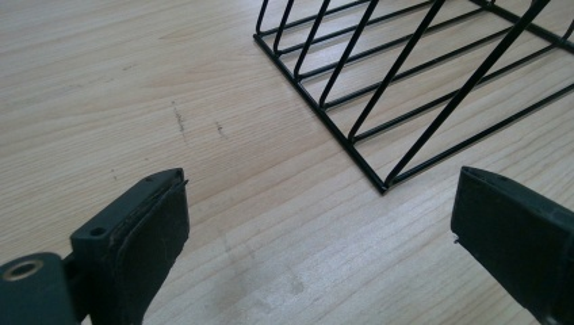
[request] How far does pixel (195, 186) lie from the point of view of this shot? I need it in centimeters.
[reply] 16.0
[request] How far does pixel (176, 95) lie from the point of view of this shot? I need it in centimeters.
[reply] 20.1
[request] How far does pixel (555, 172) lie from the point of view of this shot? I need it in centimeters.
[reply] 15.4
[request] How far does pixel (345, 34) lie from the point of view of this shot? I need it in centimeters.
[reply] 23.3
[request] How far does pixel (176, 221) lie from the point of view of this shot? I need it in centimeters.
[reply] 8.2
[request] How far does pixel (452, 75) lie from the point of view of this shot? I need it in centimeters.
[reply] 20.2
